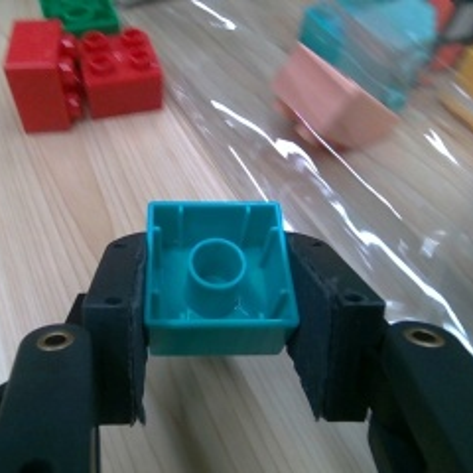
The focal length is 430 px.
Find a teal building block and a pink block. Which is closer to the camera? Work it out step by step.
Teal building block: at (202, 231), depth ≈ 9.9 cm
Pink block: at (351, 121), depth ≈ 15.4 cm
Depths: 9.9 < 15.4
Closer to the camera: teal building block
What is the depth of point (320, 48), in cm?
20.3
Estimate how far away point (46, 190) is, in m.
0.16
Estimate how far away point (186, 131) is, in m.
0.18
